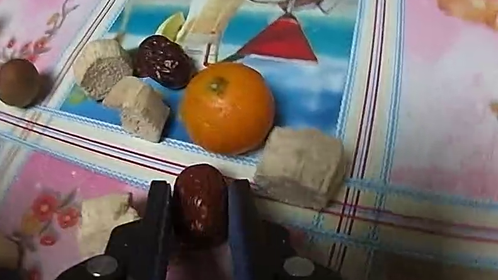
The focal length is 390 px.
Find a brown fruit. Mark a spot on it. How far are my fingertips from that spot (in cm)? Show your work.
Where the fingertips would meet: pixel (199, 203), depth ≈ 12.9 cm
Brown fruit: pixel (198, 193), depth ≈ 11.6 cm
Forward = object depth - fingertip depth = 11.6 - 12.9 = -1.3 cm
Right of the fingertips ≈ 0.0 cm
Down from the fingertips ≈ -0.7 cm
Straight-line distance = sqrt(forward^2 + right^2 + down^2) = sqrt((-1.3)^2 + 0.0^2 + (-0.7)^2) = 1.5 cm
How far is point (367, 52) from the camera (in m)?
0.150
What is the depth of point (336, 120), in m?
0.136
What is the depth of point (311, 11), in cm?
17.2
